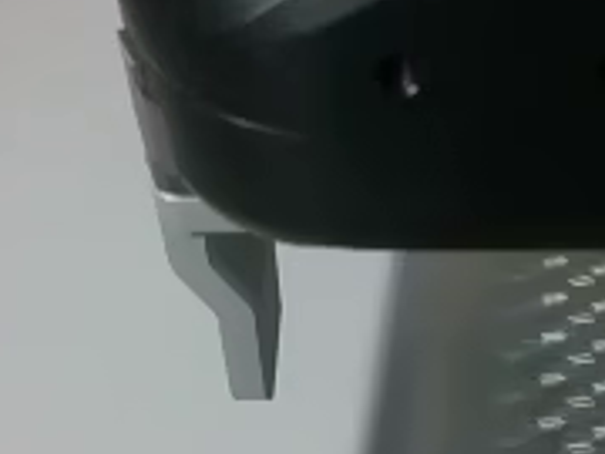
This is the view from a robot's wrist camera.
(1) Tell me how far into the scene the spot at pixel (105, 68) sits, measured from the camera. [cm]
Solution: Its depth is about 52.3 cm.
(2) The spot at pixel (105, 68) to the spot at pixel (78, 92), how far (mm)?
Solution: My estimate is 23 mm.
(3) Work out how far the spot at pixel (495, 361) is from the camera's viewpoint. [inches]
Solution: The camera is 14.7 in from the spot at pixel (495, 361).
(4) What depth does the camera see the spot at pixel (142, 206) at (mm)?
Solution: I'd say 450 mm.
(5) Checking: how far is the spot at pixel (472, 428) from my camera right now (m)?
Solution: 0.352 m from the camera.
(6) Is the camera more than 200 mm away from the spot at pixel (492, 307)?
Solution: yes
